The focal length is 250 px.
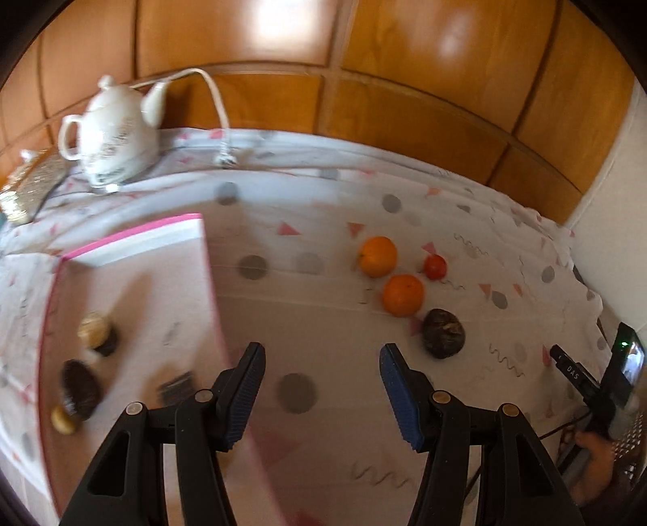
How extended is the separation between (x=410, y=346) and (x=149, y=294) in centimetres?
24.3

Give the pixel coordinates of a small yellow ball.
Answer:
(62,421)

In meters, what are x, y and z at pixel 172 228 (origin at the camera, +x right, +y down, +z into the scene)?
(-0.151, -0.054, 0.214)

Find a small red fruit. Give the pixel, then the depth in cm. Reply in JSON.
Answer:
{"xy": [435, 267], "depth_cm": 25.6}

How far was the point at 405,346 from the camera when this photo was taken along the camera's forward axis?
20.7 cm

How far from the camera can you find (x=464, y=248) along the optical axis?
12.53 inches

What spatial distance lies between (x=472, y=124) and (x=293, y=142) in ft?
1.124

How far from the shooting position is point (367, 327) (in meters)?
0.213

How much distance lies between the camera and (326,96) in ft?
1.096

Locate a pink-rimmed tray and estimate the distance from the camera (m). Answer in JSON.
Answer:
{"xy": [134, 235], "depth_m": 0.198}

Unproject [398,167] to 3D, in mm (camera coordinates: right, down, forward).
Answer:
(131, -195, 379)

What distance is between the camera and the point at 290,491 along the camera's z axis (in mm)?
121

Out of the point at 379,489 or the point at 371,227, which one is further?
the point at 371,227

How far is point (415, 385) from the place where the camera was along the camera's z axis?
0.081m

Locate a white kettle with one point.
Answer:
(111, 134)

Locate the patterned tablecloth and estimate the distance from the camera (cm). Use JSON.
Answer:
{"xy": [324, 300], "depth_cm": 22.2}

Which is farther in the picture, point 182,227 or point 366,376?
point 182,227

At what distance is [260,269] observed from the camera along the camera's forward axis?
228 mm

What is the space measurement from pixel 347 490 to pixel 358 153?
18.00 inches

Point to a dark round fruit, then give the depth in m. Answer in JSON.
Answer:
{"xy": [444, 332], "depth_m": 0.198}

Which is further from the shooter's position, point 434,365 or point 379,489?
point 434,365

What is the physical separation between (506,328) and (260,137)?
18.56 inches

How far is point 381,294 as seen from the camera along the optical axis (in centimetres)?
23.8
